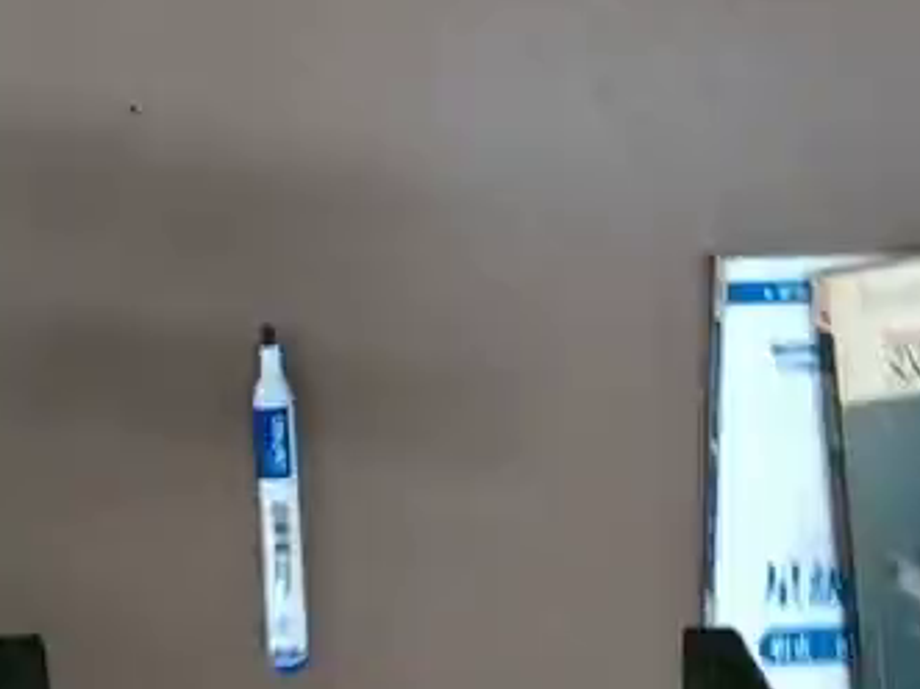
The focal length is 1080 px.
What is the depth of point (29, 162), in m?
0.41
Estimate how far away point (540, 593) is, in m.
0.43
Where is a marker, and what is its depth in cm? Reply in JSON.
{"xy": [273, 401], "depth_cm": 40.8}
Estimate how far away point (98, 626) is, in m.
0.43
